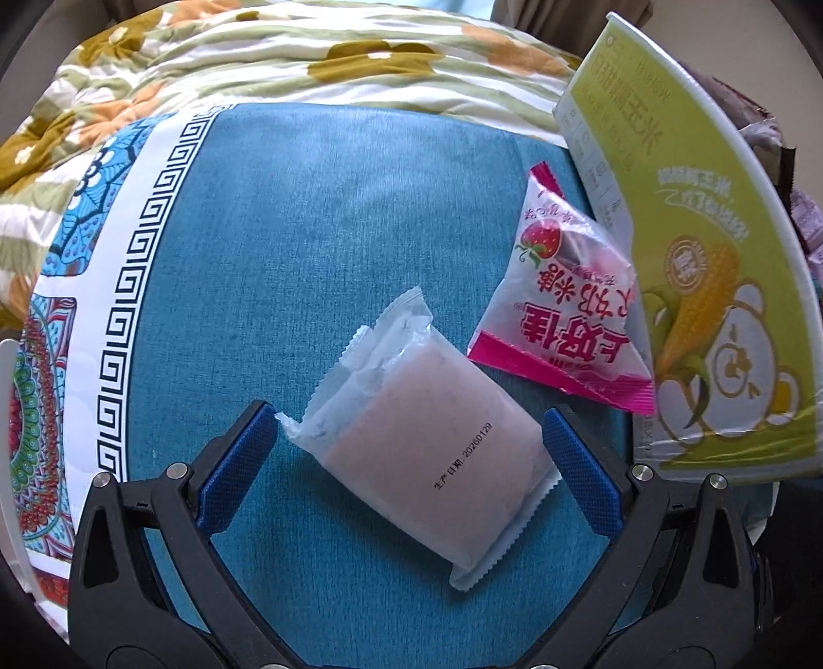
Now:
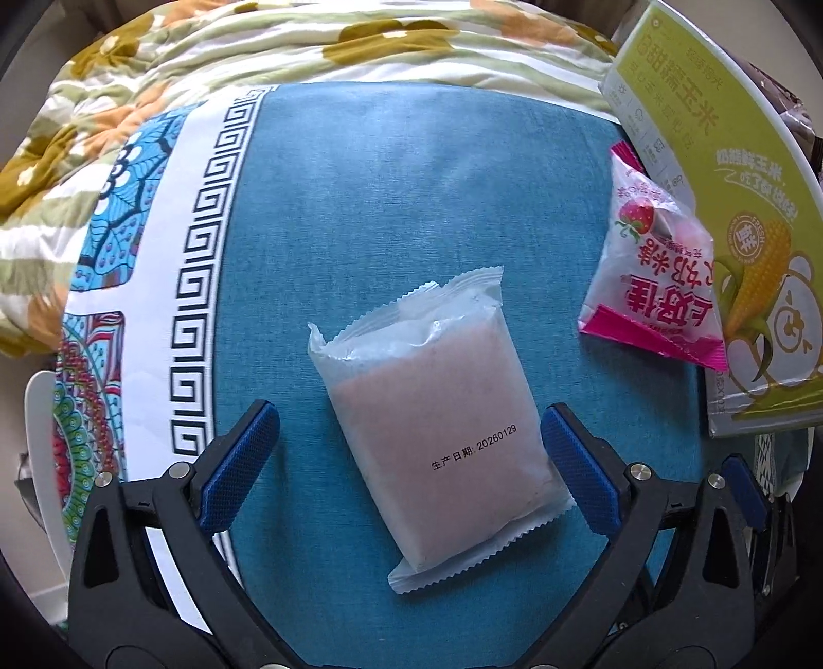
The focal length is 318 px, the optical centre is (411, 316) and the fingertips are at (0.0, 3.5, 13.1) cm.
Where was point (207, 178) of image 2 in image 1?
[155, 189]
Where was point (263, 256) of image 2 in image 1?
[183, 263]
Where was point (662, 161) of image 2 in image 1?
[603, 185]
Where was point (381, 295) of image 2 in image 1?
[267, 306]
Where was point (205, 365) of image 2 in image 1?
[127, 351]
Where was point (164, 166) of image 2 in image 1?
[127, 173]
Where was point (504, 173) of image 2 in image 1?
[416, 196]
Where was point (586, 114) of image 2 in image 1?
[532, 139]
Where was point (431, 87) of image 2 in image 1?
[372, 111]
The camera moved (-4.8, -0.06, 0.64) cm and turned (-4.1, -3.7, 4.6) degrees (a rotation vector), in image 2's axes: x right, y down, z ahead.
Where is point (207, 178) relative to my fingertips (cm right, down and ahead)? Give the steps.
Same point in image 1: (155, 189)
Lens distortion: too large to triangulate
Estimated depth ≈ 15.1 cm
Right of the camera ≈ -12.5 cm
Down from the camera ≈ -8.4 cm
Offset = (right, down, depth) - fingertips = (-12.5, -8.4, 15.1) - (0.0, 3.5, 13.1) = (-12.5, -11.9, 2.0) cm
Between the fingers? no
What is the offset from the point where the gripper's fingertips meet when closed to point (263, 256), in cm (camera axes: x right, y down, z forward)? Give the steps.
Same point in image 1: (183, 263)
Lens distortion: too large to triangulate
Estimated depth ≈ 14.1 cm
Right of the camera ≈ -7.2 cm
Down from the camera ≈ -2.9 cm
Offset = (right, down, depth) - fingertips = (-7.2, -2.9, 14.1) - (0.0, 3.5, 13.1) = (-7.2, -6.4, 1.0) cm
Between the fingers? no
